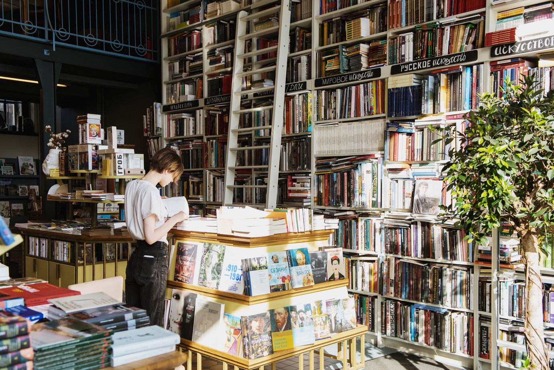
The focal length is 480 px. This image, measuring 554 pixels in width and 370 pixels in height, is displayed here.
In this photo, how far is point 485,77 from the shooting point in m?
3.70

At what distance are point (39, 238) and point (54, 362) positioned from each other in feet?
13.7

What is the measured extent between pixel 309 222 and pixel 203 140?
3317 millimetres

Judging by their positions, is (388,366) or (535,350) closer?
(535,350)

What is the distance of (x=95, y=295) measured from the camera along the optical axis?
1.92 m

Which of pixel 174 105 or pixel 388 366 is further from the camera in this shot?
pixel 174 105

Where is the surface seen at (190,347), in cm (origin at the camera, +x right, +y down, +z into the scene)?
(-52, 99, 289)

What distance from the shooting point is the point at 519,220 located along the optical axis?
2.69 meters

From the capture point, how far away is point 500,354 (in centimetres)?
353

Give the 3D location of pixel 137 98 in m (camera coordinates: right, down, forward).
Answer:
(-2.21, -1.36, 7.52)

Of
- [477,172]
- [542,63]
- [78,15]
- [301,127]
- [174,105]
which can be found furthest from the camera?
[78,15]

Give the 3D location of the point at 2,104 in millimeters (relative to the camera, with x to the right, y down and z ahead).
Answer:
(-5140, -1500, 8938)

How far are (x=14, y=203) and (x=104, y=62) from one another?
12.1ft

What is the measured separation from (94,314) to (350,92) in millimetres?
3493

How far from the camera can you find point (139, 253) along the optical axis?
289 centimetres

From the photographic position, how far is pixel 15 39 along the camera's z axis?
5691 mm

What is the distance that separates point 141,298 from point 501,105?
8.08 ft

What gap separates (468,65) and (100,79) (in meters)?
5.48

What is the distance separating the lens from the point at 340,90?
467 cm

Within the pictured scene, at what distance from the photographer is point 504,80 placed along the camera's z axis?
319cm

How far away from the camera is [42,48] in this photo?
5949 millimetres

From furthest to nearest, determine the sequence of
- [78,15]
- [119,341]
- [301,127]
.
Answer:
[78,15] > [301,127] > [119,341]
